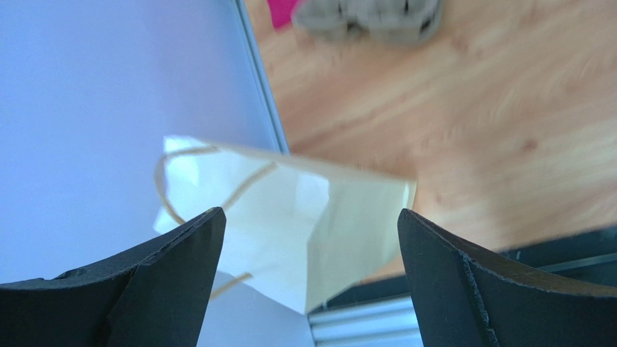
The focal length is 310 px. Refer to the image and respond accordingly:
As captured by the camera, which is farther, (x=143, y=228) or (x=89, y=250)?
(x=143, y=228)

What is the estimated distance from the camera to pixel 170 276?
3.62 inches

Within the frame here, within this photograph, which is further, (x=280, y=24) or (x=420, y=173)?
(x=280, y=24)

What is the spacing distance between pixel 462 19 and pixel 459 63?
6.1cm

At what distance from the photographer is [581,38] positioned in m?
0.37

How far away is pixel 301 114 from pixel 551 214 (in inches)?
15.70

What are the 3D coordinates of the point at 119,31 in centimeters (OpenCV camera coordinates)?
(-29.0, -21.8, 46.5)

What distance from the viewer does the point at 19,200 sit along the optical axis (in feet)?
1.06

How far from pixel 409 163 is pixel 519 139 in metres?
0.14

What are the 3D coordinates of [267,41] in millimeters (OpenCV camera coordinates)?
(-88, -264, 608)

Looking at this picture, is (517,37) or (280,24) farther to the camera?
(280,24)

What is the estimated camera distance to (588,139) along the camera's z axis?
36.4 centimetres

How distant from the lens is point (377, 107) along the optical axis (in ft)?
1.63

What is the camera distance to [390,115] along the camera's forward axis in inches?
19.12

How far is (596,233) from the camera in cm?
36.2

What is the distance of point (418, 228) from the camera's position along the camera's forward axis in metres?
0.12

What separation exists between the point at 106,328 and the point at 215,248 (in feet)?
0.23

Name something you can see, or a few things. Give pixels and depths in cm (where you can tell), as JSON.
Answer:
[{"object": "wall", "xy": [109, 86], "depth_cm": 43.2}, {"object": "pink cloth", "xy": [278, 11]}]
